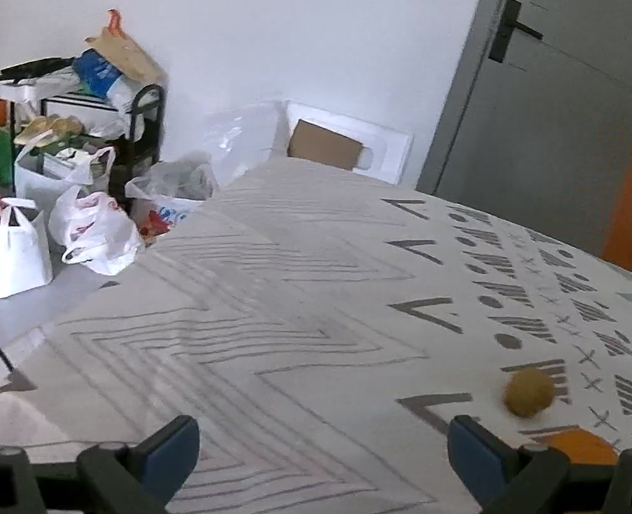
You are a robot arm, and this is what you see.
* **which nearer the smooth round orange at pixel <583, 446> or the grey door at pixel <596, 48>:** the smooth round orange
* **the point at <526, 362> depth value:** 25.6 centimetres
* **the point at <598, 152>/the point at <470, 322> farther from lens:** the point at <598, 152>
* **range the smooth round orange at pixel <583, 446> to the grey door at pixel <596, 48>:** 167.3 centimetres
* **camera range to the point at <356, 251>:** 33.1 centimetres
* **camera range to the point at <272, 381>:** 20.2 centimetres
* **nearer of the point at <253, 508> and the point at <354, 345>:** the point at <253, 508>
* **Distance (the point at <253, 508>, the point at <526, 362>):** 18.6 centimetres
